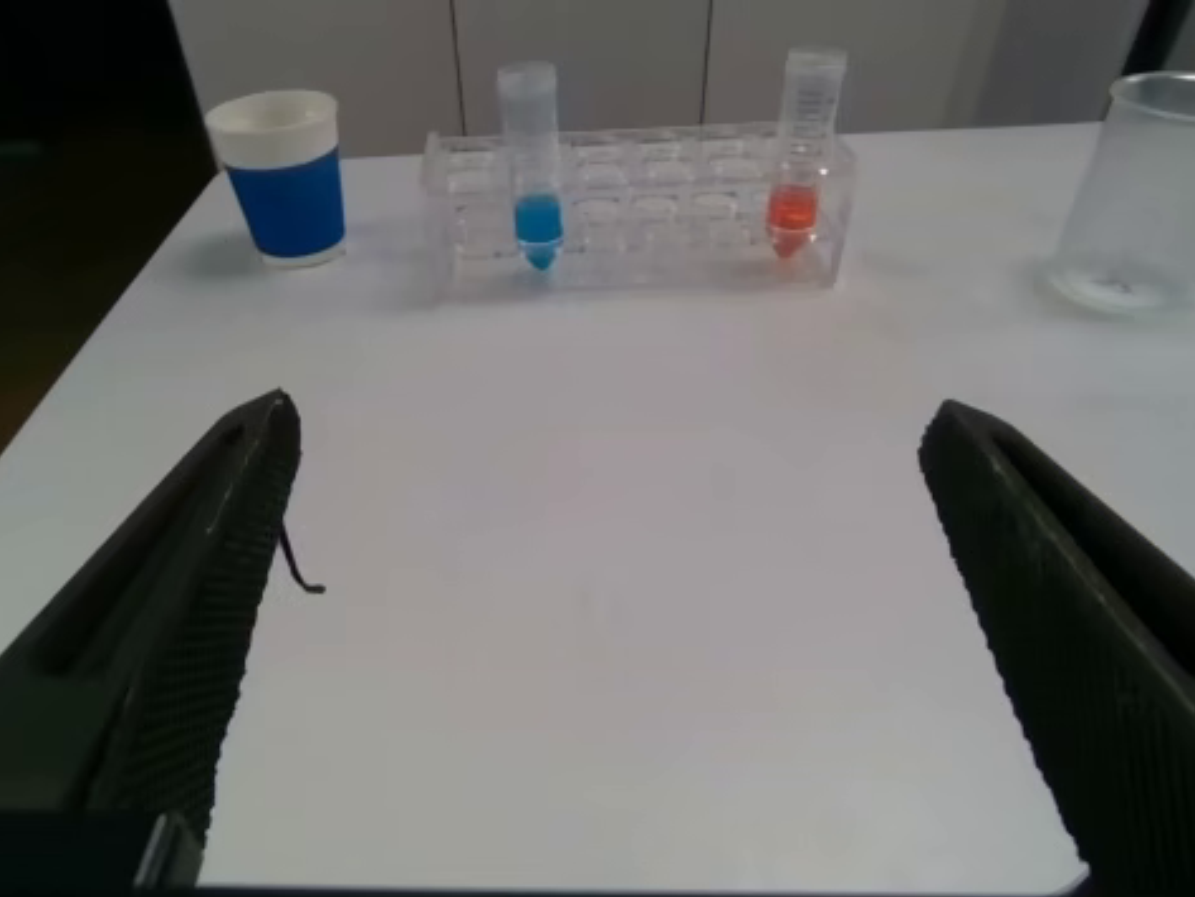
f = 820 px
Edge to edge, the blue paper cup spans 0.06 meters.
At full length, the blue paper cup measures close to 0.11 meters.
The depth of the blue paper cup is 0.46 meters.
